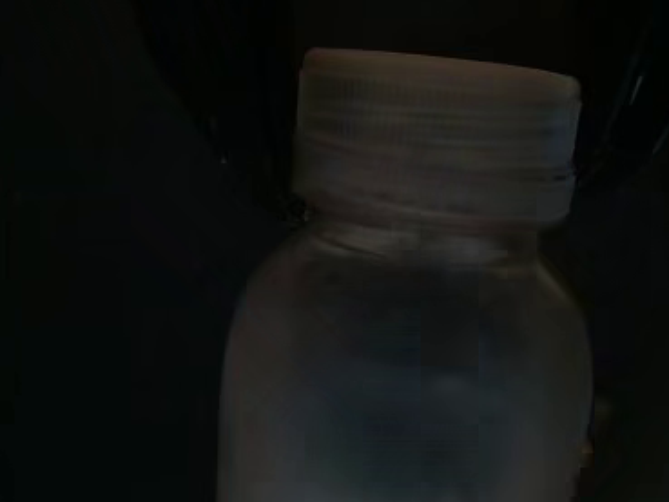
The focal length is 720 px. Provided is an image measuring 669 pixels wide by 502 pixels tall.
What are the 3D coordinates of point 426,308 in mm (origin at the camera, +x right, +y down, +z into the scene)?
(10, 6, 78)

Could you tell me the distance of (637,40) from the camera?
7.4 centimetres

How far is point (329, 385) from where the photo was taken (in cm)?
8.1

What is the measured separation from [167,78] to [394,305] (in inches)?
1.32

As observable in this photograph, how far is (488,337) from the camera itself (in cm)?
7.9

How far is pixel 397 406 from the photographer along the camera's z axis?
0.080 metres

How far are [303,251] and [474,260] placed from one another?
0.019m

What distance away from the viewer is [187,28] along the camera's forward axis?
0.072 metres

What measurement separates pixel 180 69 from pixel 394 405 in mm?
42

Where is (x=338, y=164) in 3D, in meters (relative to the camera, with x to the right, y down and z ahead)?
(0.001, -0.009, 0.075)

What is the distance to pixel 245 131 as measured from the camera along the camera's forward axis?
0.077 meters

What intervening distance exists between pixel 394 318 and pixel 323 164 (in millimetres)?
18

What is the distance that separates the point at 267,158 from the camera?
7.9 cm

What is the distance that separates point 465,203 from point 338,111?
0.016m

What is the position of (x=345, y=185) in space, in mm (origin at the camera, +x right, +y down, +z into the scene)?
(1, -7, 75)

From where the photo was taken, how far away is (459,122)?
7.1 centimetres

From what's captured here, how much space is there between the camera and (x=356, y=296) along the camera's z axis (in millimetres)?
79

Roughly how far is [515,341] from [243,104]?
3.9 centimetres
